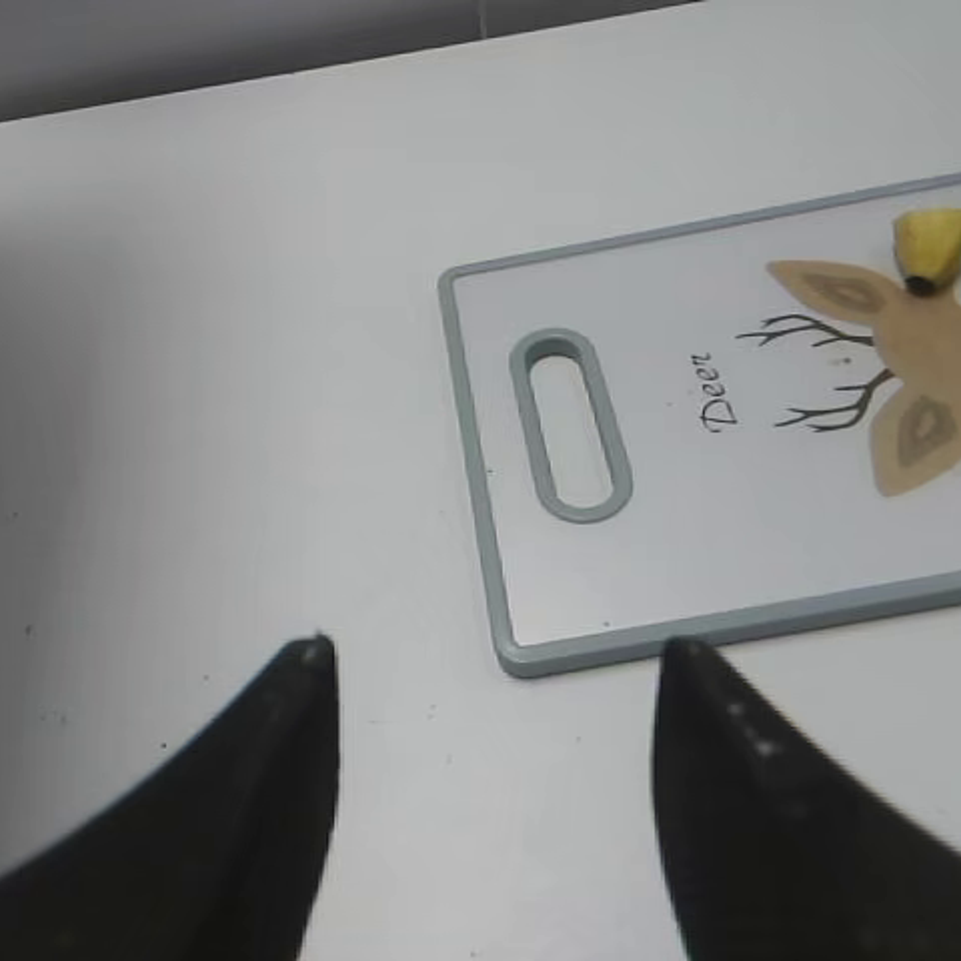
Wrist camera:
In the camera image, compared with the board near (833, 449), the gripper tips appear lower.
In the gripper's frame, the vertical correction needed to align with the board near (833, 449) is 69 mm down.
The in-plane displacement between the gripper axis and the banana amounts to 196 mm to the right and 5 mm up.
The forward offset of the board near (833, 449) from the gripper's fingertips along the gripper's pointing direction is 275 mm.
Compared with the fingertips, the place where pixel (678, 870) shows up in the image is lower.
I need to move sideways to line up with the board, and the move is 142 mm to the right.
